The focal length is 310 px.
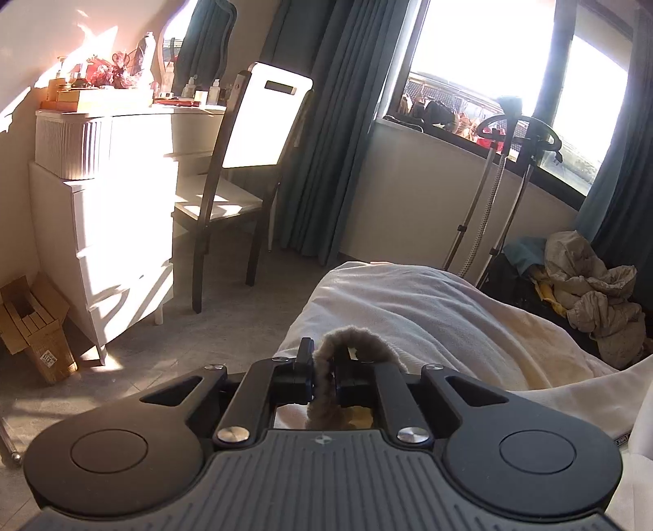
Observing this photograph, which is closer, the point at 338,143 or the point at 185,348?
the point at 185,348

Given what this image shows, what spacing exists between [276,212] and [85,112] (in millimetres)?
1259

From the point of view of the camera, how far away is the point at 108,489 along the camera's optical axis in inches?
1.40

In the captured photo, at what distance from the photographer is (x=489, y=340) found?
298 mm

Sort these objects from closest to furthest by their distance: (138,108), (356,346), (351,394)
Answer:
(351,394) → (356,346) → (138,108)

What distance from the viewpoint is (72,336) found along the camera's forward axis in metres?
0.714

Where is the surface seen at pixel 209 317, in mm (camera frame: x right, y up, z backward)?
(-442, -169, -1128)

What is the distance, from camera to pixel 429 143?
134.7 cm

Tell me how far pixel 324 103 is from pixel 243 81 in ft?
2.558

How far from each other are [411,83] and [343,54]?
0.459 metres

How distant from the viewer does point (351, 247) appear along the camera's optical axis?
66.77 inches

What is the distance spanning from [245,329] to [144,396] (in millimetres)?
1104

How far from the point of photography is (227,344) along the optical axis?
3.410 feet

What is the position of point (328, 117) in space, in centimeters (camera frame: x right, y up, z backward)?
(2.5, 77.2, -138.0)

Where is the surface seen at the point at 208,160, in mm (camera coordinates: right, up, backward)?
(-377, 371, -909)

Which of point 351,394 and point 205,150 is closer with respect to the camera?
point 351,394

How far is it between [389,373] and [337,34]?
165.5 cm

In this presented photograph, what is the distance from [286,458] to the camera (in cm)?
5.4

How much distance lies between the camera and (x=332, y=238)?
5.290ft

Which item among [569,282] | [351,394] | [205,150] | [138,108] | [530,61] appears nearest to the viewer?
[351,394]

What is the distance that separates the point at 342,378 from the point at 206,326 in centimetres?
109.3

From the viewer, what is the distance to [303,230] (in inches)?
65.33
